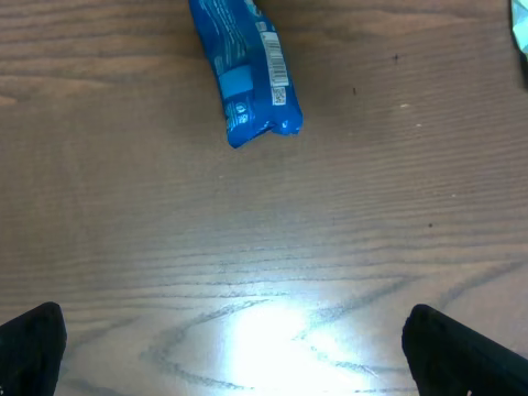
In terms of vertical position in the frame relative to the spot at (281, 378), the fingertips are further up.
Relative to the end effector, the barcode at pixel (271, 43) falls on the right.
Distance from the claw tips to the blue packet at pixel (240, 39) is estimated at 8 inches.
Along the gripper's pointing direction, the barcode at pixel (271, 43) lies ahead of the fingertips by 7 inches.
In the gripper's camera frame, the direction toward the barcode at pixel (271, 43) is up.
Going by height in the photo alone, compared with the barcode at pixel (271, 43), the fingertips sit lower.
